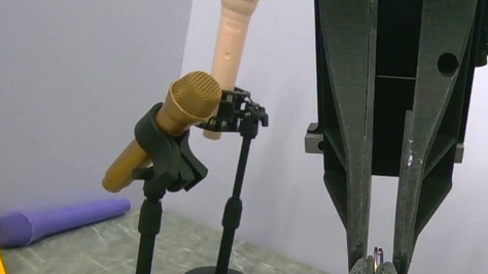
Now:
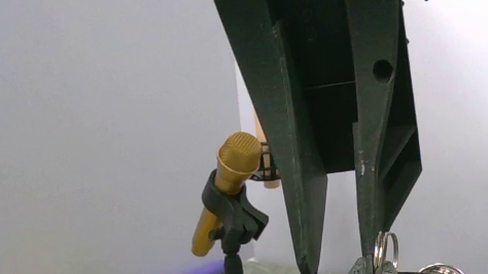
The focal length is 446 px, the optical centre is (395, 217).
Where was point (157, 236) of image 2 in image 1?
[56, 155]
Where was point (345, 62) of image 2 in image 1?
[410, 51]
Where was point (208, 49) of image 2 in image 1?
out of view
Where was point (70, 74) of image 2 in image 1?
out of view
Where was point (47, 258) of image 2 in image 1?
out of view
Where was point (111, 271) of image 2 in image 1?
out of view
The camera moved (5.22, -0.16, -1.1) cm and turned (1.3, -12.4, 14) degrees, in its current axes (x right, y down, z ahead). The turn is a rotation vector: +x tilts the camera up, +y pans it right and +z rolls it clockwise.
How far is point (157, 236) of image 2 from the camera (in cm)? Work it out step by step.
Same point in image 1: (56, 155)
Lens distortion: too large to triangulate
Depth ≈ 77.1 cm
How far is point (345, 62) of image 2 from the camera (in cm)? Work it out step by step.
Same point in image 1: (410, 51)
Lens distortion: small
With the camera's turn undone = (410, 51) rotated by (-1.3, 12.4, -14) degrees = (467, 48)
Disparity in x = 467 - 345 = 122 px
Pixels from centre = 467 - 395 = 72 px
Depth = (focal length * move right - pixels from centre * move ahead) / disparity = (446 * 5.22 - 72 * (-1.1)) / 122 = (2328.12 - (-79.2)) / 122 = 2407.32 / 122 = 19.7 cm
